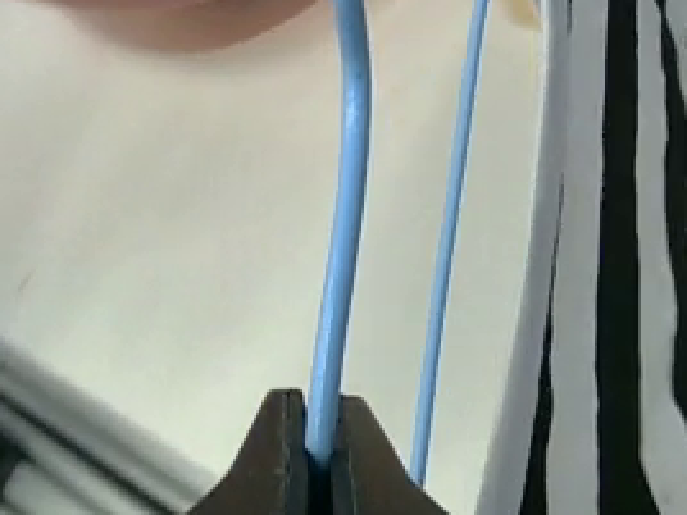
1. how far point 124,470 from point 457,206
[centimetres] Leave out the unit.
25.1
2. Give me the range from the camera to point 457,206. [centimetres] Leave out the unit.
56.6
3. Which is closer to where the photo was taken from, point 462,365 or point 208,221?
point 462,365
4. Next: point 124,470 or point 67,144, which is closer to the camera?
point 124,470
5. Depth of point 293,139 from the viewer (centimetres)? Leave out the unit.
63.5
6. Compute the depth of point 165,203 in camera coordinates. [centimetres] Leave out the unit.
65.9
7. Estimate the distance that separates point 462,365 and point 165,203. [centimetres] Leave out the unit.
23.9
